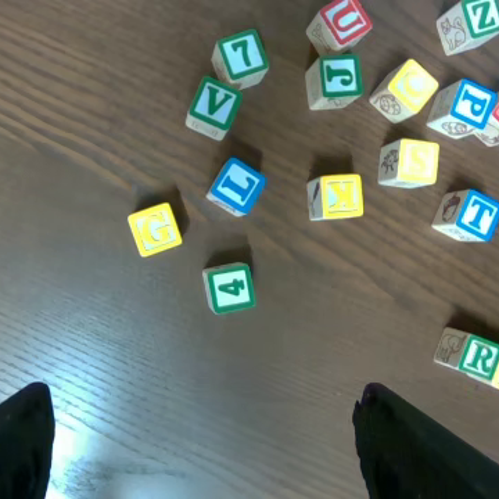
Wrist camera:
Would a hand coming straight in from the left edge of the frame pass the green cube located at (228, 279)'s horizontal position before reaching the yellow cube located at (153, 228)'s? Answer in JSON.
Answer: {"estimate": "no"}
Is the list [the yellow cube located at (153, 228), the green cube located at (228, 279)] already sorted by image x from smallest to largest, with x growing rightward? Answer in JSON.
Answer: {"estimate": "yes"}
